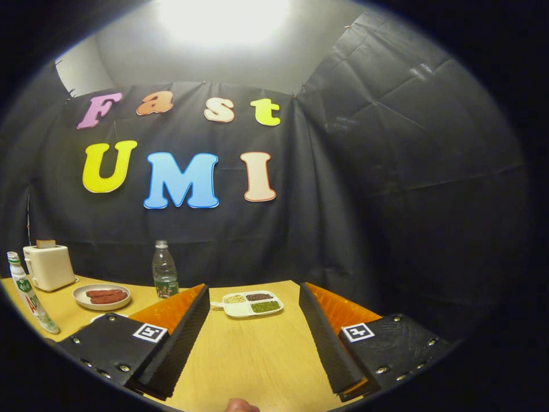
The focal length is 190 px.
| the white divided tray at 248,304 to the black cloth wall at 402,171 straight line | 70.4 cm |
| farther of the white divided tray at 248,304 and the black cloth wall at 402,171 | The black cloth wall |
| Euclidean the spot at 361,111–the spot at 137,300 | 115.4 cm |
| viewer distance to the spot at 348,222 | 80.0 cm |
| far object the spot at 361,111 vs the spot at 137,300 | The spot at 361,111 |
